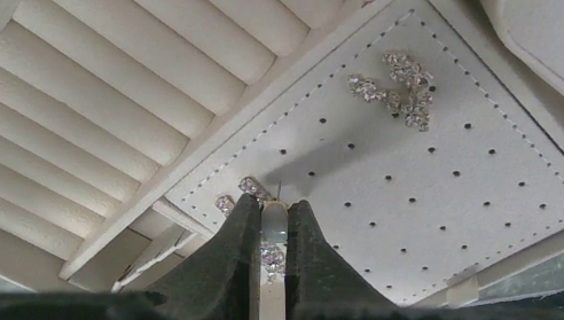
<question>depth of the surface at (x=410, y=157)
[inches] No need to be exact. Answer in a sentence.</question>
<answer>The depth is 6 inches.</answer>
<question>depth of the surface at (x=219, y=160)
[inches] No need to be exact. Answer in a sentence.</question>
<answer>The depth is 6 inches.</answer>
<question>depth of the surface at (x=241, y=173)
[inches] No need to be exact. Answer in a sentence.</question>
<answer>The depth is 6 inches.</answer>
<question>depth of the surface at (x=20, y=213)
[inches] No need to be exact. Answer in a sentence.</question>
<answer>The depth is 7 inches.</answer>
